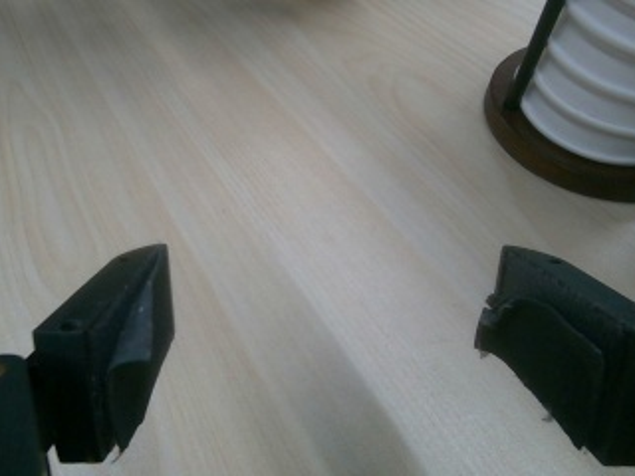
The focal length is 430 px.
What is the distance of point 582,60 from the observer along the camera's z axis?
0.571 feet

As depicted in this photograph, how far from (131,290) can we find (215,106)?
0.596 feet

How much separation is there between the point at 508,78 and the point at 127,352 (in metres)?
0.225

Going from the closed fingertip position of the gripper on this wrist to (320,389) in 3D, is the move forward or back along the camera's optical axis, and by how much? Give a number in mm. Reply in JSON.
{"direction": "forward", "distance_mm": 40}

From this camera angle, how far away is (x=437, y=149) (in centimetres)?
21.7

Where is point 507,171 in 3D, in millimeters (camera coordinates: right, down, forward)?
(89, -31, 209)

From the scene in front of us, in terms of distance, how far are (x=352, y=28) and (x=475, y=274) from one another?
0.181m

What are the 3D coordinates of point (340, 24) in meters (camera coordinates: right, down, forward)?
(0.014, -0.137, 0.277)

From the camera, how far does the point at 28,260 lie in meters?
0.179

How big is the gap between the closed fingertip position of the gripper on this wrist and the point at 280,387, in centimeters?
6.3

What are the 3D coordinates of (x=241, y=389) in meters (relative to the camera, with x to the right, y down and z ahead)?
(-0.027, 0.054, 0.152)

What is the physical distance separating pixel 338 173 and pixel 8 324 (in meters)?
0.154

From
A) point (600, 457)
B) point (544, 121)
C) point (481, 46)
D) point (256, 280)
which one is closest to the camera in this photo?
point (600, 457)

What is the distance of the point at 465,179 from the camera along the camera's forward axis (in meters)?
0.206

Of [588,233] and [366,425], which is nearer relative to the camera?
[366,425]

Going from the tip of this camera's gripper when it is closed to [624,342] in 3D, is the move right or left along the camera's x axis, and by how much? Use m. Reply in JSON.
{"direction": "right", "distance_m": 0.044}

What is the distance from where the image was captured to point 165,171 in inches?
8.18

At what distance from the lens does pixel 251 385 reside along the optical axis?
0.501 feet

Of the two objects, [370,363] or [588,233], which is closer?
[370,363]

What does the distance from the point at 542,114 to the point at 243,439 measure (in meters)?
0.185

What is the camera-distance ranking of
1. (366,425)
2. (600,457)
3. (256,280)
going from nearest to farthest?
(600,457)
(366,425)
(256,280)

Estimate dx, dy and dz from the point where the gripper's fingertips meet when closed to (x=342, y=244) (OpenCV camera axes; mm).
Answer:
(9, -4, 73)

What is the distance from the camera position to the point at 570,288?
0.078 metres

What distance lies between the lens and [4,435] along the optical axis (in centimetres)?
4.7

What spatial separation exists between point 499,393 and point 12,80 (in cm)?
30.3

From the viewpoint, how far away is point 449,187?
0.668ft

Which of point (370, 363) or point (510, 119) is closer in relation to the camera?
point (370, 363)
